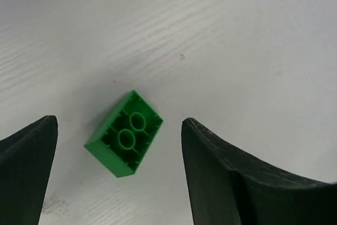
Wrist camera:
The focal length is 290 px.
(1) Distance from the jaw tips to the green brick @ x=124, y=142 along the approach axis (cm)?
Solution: 0.8cm
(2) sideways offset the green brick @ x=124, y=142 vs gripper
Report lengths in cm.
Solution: right: 0.3cm
